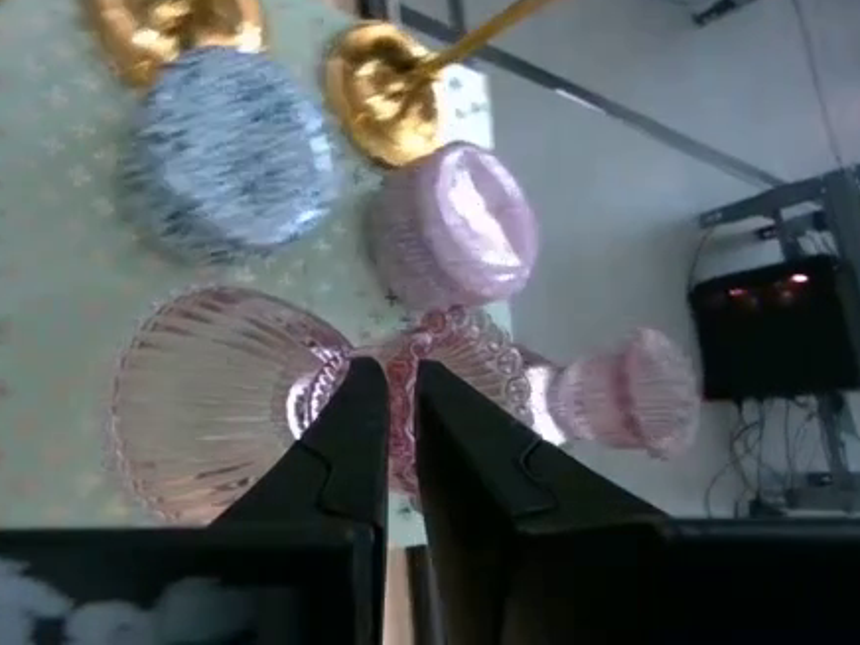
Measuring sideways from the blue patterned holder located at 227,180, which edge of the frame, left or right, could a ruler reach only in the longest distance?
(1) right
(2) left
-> 1
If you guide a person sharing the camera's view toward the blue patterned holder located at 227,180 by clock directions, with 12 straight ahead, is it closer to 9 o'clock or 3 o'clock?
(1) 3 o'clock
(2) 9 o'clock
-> 2
